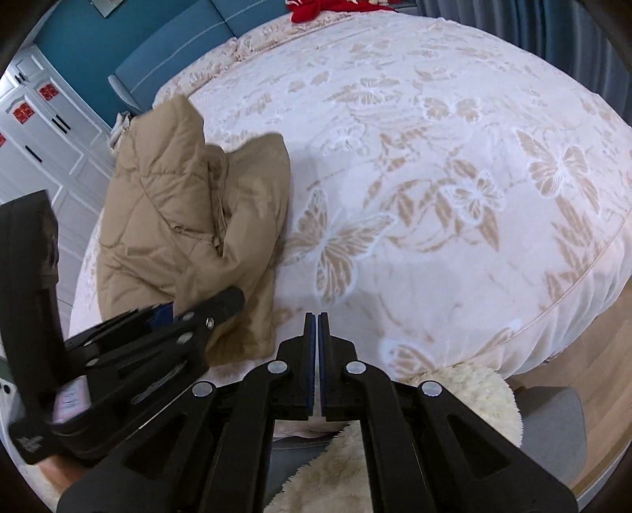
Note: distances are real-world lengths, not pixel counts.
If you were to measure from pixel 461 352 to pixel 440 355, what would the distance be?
0.018m

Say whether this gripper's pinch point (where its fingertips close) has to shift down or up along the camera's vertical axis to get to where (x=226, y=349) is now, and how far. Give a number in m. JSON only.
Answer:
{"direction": "down", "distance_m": 0.044}

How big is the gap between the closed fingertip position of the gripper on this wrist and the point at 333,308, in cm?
7.9

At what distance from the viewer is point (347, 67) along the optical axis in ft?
1.494

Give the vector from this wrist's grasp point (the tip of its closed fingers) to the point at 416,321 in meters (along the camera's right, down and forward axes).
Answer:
(0.077, 0.015, 0.046)

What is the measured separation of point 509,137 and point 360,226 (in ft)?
0.787

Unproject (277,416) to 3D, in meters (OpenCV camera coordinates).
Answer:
(-0.012, 0.050, 0.064)

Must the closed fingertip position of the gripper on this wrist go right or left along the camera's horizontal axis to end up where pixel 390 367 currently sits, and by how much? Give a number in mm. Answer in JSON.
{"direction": "right", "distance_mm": 56}

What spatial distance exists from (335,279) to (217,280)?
109mm

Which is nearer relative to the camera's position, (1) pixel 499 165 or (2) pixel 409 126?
(1) pixel 499 165

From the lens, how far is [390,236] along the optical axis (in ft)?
0.705

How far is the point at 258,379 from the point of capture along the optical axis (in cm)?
6.8

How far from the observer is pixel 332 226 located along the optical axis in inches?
9.75

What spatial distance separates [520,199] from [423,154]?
4.82 inches

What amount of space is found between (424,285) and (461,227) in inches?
2.61

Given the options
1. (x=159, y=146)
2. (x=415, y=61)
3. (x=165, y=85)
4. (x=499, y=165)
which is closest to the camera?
(x=159, y=146)

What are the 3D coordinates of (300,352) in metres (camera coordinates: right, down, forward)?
(-0.006, 0.036, 0.087)

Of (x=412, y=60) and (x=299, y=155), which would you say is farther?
(x=412, y=60)

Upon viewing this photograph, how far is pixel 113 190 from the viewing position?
187 millimetres

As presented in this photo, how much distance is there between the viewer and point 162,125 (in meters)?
0.171

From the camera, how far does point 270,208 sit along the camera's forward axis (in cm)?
19.8

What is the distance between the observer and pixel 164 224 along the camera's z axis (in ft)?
0.577

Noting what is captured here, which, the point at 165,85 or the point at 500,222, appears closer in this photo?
the point at 500,222

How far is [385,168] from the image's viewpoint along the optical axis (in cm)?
25.8

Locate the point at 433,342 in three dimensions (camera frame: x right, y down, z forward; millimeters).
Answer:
(90, 66, 163)

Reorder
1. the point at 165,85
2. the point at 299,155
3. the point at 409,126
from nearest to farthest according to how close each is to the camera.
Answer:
the point at 409,126, the point at 299,155, the point at 165,85

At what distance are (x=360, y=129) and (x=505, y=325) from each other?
0.301m
